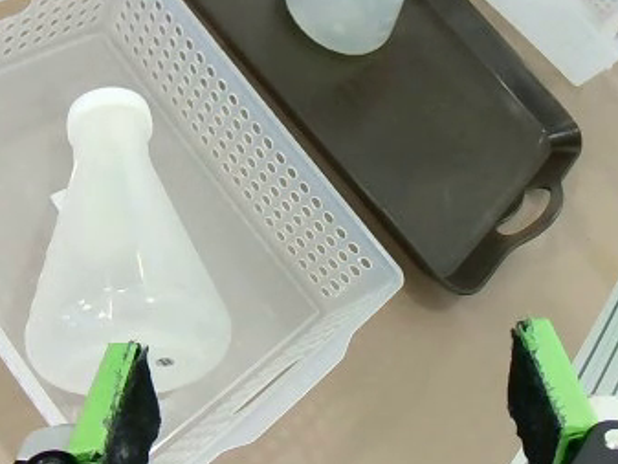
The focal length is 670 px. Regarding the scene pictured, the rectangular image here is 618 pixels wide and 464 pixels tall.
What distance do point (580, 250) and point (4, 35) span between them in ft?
1.72

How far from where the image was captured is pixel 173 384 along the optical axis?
0.34 meters

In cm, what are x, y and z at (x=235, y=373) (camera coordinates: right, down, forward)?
(-4.4, 8.7, 39.9)

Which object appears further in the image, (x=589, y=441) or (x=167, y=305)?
(x=167, y=305)

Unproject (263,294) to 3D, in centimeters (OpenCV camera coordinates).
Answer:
(-3.0, 4.1, 43.0)

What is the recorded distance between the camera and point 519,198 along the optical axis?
0.58 m

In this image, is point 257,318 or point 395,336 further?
point 395,336

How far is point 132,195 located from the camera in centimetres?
33.4

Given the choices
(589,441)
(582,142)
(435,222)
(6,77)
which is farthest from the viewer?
(582,142)

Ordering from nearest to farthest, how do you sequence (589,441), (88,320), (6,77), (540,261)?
(589,441)
(88,320)
(6,77)
(540,261)

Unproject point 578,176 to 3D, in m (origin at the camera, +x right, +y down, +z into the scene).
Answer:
(0.279, -0.052, 0.647)

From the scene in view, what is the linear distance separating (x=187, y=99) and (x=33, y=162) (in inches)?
4.38

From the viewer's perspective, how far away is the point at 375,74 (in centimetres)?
56.1

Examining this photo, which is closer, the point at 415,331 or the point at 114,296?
the point at 114,296

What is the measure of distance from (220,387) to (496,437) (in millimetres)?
216

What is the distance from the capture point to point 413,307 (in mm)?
483

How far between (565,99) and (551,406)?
2.152 ft

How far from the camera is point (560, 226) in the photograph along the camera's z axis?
0.60m

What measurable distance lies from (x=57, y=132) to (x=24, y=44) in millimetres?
65

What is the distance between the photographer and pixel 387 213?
18.85 inches

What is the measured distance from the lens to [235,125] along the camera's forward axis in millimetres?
413

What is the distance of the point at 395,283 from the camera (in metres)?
0.39

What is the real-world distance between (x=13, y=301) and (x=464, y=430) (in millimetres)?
316
